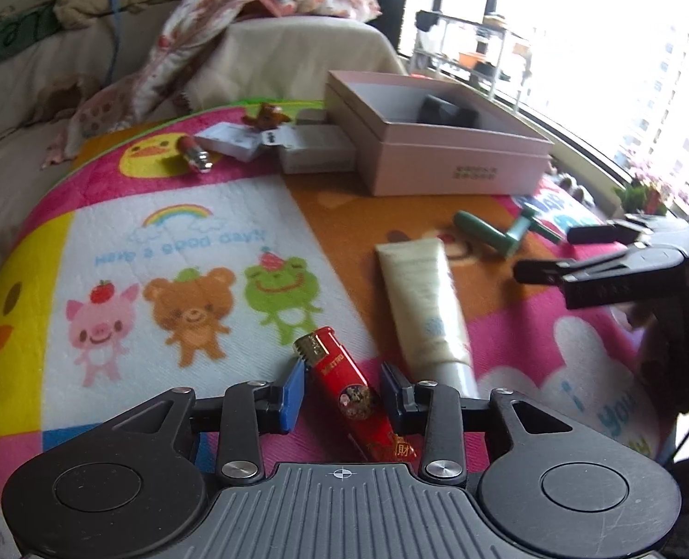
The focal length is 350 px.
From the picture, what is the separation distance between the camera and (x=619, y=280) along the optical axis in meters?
0.15

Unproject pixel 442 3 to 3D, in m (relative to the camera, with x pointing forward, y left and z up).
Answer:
(2.301, -0.896, 2.499)

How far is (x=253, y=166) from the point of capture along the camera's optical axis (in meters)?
0.31

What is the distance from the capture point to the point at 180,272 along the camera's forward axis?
203mm

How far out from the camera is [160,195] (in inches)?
10.28

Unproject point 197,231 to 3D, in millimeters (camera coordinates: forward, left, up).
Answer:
(232, 106, 35)

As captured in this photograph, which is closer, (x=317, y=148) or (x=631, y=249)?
(x=631, y=249)

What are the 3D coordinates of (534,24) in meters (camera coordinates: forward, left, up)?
(1.705, -1.373, 1.847)

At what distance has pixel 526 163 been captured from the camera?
0.991ft

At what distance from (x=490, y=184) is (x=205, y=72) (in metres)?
0.39

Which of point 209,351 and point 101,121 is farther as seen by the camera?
point 101,121

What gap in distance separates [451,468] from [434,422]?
0.053 ft

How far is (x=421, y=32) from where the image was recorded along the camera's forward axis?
7.050ft

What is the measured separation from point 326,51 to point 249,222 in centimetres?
36.4

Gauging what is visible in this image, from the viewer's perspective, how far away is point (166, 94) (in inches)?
17.38

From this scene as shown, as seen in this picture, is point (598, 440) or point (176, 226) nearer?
point (598, 440)

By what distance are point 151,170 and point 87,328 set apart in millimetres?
189

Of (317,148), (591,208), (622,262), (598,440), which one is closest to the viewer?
(598,440)

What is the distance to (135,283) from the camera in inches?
7.50

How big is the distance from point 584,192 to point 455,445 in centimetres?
195.7

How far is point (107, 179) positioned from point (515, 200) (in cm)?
41.5

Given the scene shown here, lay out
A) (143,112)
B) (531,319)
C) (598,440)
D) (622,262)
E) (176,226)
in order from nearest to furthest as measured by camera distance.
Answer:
(598,440) < (622,262) < (531,319) < (176,226) < (143,112)

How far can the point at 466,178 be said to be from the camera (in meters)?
0.30
